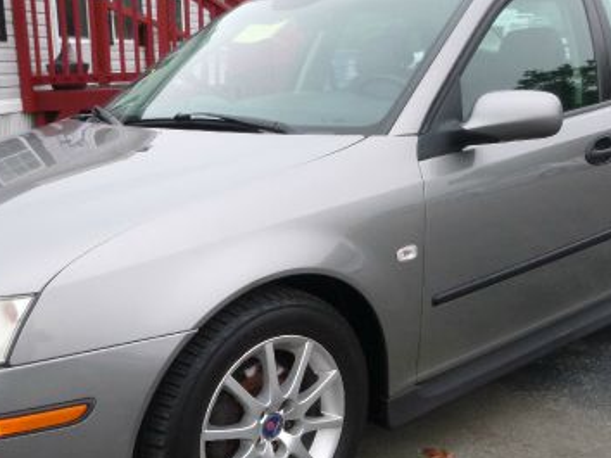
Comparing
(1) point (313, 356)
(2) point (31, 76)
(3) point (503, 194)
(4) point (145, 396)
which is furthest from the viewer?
(2) point (31, 76)

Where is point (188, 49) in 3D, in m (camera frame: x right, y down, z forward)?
(-0.47, -0.72, 3.48)

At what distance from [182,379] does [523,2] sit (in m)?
1.85

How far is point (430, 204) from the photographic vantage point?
2.53 metres

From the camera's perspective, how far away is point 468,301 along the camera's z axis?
2702 mm

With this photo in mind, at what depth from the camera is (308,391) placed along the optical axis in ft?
7.67

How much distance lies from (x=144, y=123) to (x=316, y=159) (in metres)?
0.85

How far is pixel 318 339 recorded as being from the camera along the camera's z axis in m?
2.29

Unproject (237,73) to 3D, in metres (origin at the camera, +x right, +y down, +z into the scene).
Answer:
(-0.24, -0.55, 3.08)

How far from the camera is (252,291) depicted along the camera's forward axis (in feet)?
7.08

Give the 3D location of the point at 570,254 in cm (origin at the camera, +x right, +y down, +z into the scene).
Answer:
(92, 9, 307)

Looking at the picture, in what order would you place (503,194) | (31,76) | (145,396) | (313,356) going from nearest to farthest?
(145,396), (313,356), (503,194), (31,76)

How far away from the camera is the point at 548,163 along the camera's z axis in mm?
2913

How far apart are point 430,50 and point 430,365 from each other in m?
0.97

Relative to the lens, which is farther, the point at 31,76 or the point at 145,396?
the point at 31,76

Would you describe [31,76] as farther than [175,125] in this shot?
Yes

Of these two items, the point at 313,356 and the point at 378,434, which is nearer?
the point at 313,356

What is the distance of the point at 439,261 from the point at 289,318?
1.94 ft

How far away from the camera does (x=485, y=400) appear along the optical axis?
3295 mm

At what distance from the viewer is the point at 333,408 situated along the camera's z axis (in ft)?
7.89

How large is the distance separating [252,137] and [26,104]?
21.5ft

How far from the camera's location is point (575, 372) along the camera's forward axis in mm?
3559

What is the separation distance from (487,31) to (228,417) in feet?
4.94
